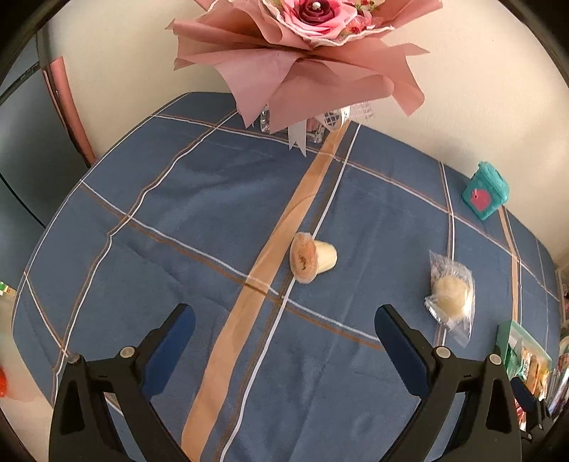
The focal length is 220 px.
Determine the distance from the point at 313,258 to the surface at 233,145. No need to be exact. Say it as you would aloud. Twenty-three centimetres.
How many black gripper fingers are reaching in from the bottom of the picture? There are two black gripper fingers reaching in.
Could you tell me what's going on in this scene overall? A black robot gripper is held open over a table covered with a dark blue striped cloth. A few small items are spread out on the cloth, including a peach-colored object in the middle and something in clear plastic wrapping to the right. A pink flower bouquet stands at the far edge, in front of a pale wall.
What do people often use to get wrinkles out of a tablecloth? A clothes iron
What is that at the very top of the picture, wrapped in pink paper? It is a bouquet with a pink rose, wrapped in dusty pink paper.
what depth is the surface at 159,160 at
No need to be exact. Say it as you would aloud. Twenty-nine centimetres.
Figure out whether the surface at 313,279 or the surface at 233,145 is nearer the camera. The surface at 313,279.
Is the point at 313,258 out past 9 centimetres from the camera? Yes.
